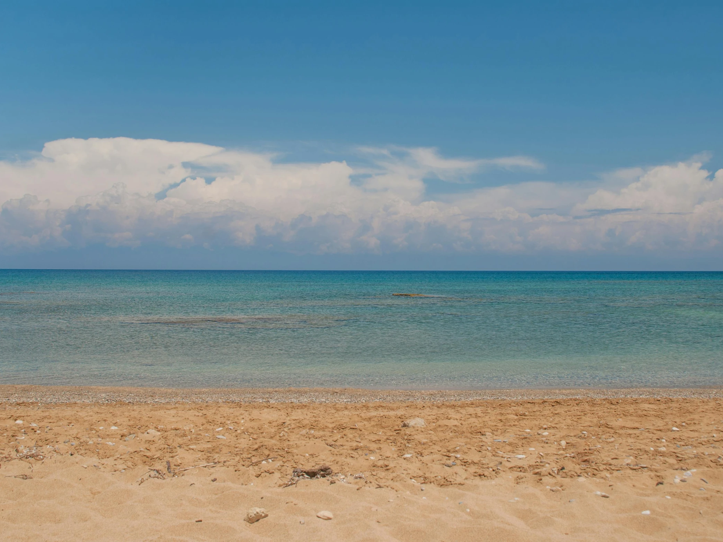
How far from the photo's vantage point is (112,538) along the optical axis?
17.2ft

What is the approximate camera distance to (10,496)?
6135 millimetres

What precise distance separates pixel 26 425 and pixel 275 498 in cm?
564

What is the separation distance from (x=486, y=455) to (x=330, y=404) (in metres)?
4.93

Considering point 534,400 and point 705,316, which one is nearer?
point 534,400

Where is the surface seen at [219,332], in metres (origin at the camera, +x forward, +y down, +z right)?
(24.53, 3.13, -7.08)

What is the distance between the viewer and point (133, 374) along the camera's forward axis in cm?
1565

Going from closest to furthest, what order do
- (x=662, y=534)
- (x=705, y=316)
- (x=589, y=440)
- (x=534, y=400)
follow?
(x=662, y=534) < (x=589, y=440) < (x=534, y=400) < (x=705, y=316)

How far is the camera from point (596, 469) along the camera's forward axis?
258 inches

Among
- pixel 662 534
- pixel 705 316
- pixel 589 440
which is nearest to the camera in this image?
pixel 662 534

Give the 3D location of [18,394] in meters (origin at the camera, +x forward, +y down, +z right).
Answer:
(12.75, 3.18, -8.83)

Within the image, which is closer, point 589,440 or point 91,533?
point 91,533

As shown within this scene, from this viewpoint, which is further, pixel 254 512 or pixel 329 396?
pixel 329 396

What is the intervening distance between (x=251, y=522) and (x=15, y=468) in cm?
387

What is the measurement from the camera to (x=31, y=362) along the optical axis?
17.0m

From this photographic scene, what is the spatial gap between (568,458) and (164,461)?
5896 millimetres

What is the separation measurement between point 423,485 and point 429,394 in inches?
256

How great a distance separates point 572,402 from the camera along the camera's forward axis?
36.4 ft

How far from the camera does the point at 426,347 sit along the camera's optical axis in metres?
20.0

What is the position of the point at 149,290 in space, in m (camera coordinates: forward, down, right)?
(67.88, 2.81, -29.25)

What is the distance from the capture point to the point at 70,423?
352 inches

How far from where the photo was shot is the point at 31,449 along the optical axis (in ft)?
24.8

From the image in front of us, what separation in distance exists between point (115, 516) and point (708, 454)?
8.03m
